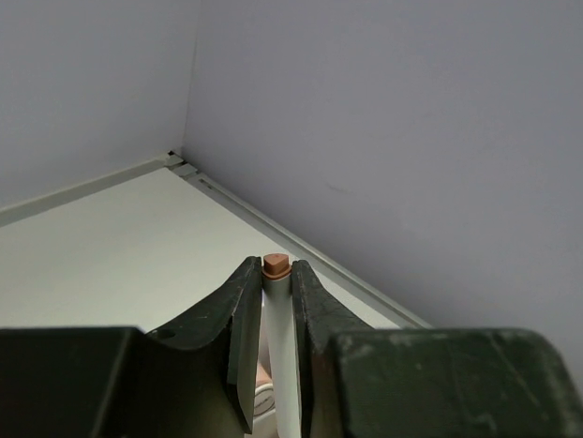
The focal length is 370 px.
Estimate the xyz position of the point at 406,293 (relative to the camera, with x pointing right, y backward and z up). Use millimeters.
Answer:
(147, -468, -95)

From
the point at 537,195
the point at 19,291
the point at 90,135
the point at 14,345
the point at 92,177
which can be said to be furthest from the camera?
the point at 92,177

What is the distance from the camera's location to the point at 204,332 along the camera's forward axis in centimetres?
7.5

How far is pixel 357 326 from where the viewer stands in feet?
0.257

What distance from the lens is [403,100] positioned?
389 mm

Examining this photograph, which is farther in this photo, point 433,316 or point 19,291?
point 433,316

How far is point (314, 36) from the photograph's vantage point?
414 mm

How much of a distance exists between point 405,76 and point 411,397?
399 mm

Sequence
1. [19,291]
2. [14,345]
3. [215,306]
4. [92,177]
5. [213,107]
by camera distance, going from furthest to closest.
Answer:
1. [213,107]
2. [92,177]
3. [19,291]
4. [215,306]
5. [14,345]

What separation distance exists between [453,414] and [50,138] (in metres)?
0.486

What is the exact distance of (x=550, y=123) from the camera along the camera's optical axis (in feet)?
1.076

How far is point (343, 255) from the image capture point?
1.645 ft

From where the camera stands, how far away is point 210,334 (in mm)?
74

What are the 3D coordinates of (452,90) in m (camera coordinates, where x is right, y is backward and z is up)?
(0.158, -0.361, 0.126)

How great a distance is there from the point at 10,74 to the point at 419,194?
0.430 metres

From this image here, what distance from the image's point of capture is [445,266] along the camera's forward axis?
0.428 m

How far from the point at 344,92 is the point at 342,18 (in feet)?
0.246

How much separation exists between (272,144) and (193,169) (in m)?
0.147

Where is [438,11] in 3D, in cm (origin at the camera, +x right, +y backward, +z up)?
(13.7, -34.2, 19.3)

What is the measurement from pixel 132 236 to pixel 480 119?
382mm

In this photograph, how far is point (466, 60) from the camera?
34.5 centimetres

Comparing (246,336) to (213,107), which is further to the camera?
(213,107)

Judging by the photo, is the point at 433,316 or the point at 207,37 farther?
the point at 207,37
